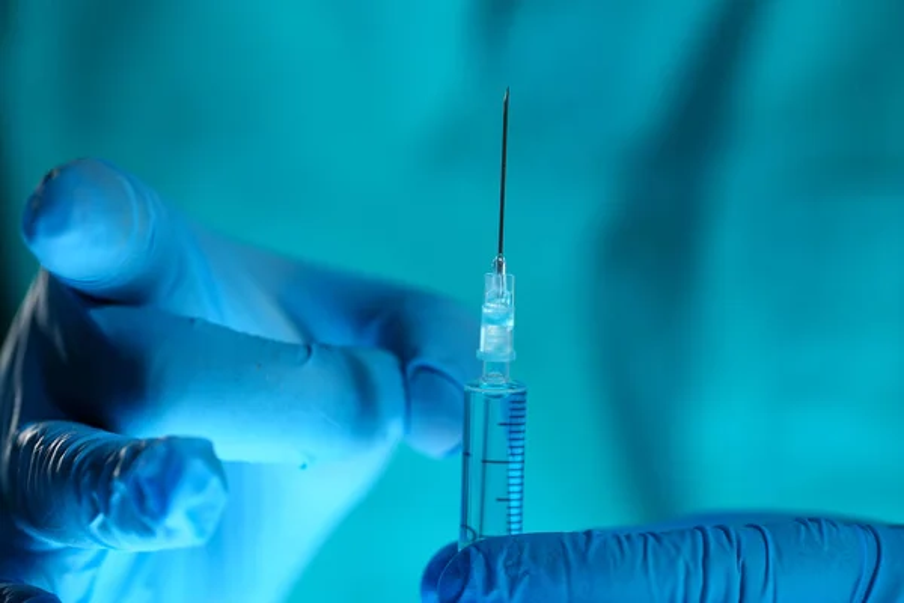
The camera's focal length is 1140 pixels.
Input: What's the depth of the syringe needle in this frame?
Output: approximately 0.240 m
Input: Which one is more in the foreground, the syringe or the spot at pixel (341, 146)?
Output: the syringe
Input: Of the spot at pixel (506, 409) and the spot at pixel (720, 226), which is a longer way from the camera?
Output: the spot at pixel (720, 226)
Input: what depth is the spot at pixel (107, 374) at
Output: approximately 0.233 m
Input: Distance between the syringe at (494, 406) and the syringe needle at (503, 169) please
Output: approximately 0.050 m
